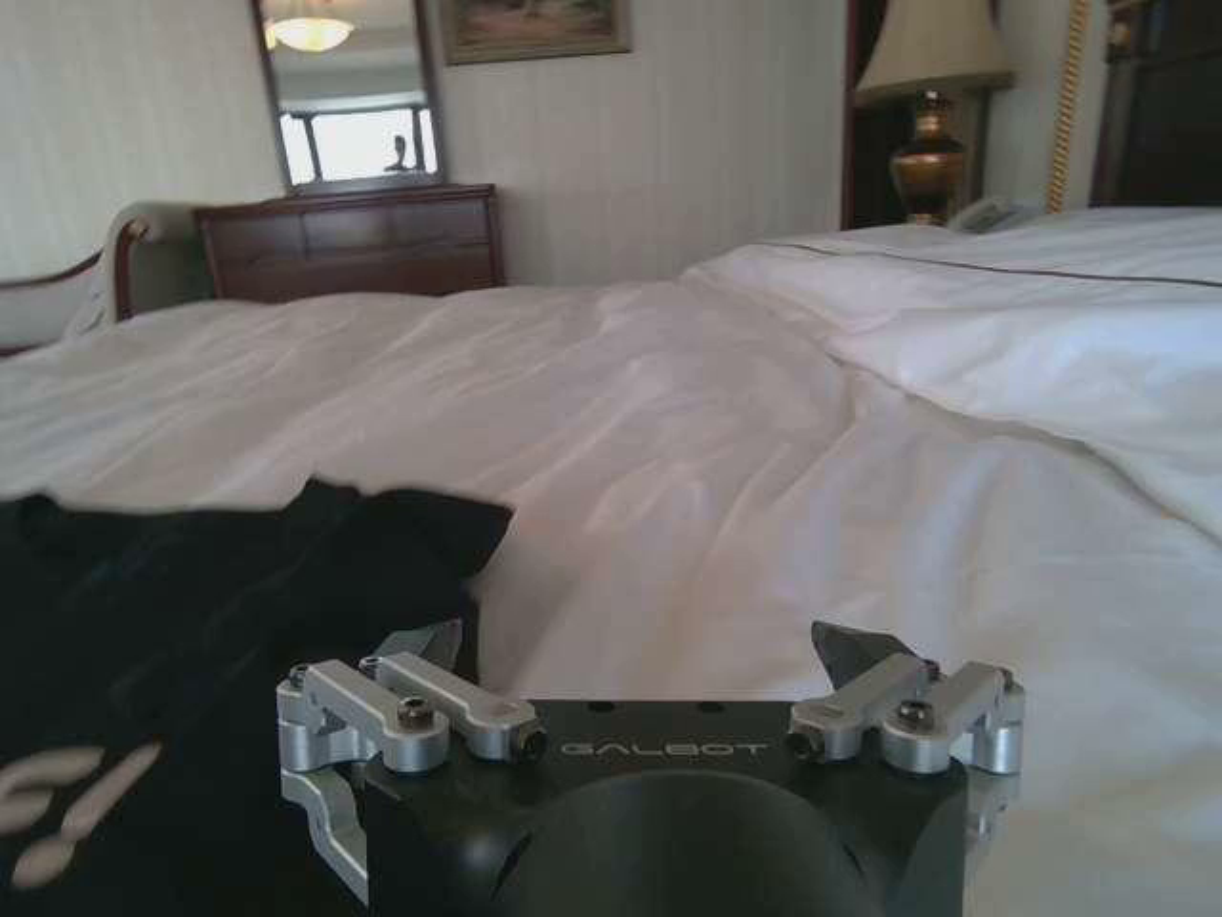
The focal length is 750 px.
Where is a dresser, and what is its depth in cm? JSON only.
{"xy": [413, 239], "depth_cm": 292.0}
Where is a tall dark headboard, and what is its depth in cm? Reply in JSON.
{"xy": [1159, 138], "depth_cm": 160.7}
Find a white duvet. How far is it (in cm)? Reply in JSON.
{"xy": [965, 459], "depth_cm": 40.8}
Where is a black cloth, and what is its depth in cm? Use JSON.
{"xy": [155, 629], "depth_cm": 32.4}
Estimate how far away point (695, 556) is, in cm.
35.1
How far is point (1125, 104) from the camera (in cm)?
165.9
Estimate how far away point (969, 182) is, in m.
2.296
